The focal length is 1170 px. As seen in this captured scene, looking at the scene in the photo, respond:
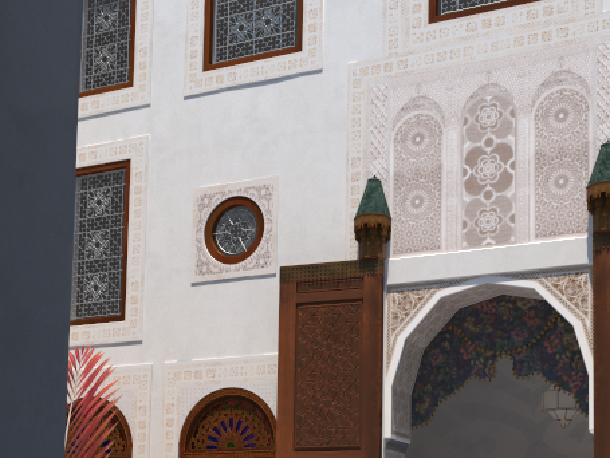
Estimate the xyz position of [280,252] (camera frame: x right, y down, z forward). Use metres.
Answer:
(-0.13, 0.13, 6.50)

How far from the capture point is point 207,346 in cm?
656

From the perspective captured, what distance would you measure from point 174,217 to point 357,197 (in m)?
1.16

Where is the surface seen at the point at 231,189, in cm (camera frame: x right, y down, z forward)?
(-41, -21, 675)

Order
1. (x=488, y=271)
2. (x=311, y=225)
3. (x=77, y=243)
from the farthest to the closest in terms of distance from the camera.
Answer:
1. (x=77, y=243)
2. (x=311, y=225)
3. (x=488, y=271)

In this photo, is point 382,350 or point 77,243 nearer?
point 382,350

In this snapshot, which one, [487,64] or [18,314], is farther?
[487,64]

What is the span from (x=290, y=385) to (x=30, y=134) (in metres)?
5.11

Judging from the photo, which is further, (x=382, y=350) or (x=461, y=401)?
(x=461, y=401)

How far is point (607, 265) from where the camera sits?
18.2 feet

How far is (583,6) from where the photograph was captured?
238 inches

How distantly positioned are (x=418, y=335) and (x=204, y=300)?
4.24ft

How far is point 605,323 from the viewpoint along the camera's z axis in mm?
5492

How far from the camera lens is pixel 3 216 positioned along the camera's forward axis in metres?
1.04

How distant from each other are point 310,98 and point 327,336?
1.37 metres

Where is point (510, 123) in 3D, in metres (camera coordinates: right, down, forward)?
(1.02, -0.51, 6.07)

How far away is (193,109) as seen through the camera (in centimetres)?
702

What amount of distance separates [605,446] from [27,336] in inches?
184

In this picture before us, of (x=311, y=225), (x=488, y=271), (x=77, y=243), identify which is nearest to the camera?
(x=488, y=271)

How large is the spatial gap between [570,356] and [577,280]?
17.2 inches

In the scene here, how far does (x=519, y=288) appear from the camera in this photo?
5.85 metres

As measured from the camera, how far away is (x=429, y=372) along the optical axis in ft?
20.3

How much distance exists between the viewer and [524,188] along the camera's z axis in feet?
19.5
